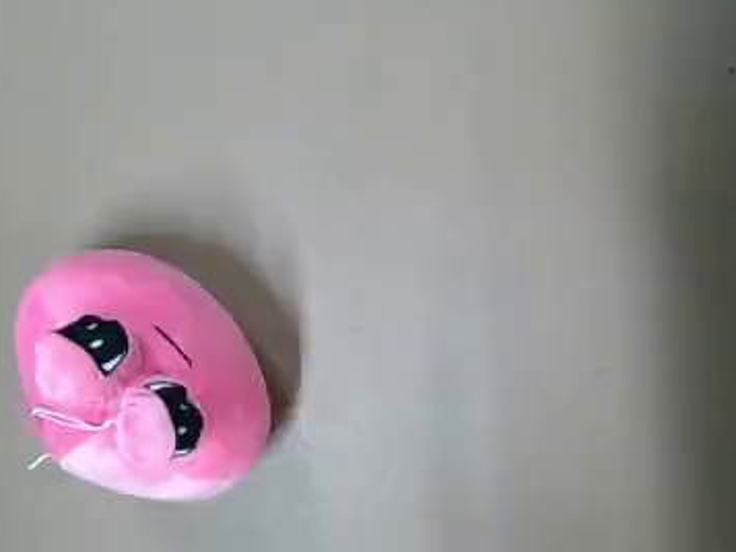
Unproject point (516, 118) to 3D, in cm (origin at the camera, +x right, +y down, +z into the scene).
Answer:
(10.7, -11.2, 57.7)

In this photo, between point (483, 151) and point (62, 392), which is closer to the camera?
point (62, 392)

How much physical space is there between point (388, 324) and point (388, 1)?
0.234 metres

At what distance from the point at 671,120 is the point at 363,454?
335 millimetres

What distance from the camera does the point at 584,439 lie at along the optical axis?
58.9cm

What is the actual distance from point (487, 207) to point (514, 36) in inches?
4.77

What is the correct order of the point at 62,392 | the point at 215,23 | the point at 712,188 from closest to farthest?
the point at 62,392 → the point at 712,188 → the point at 215,23

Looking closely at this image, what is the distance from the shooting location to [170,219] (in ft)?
2.046

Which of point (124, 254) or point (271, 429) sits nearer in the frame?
point (124, 254)

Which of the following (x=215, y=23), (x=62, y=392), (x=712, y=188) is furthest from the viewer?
(x=215, y=23)

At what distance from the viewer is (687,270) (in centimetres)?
56.7

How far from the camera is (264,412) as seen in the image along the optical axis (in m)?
0.565

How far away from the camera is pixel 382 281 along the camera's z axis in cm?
60.2

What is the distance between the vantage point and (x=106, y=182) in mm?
630

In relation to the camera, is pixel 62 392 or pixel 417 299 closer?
pixel 62 392

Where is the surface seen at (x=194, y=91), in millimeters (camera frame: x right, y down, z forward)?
(-127, -136, 612)

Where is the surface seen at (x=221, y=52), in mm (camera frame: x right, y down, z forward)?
(-106, -163, 607)

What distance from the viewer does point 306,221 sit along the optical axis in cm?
60.7

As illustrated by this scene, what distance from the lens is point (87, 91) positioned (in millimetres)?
626

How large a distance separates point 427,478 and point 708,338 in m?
0.235

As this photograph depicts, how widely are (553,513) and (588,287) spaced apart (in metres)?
0.177

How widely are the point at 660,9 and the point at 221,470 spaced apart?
434mm

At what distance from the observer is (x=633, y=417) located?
1.909ft
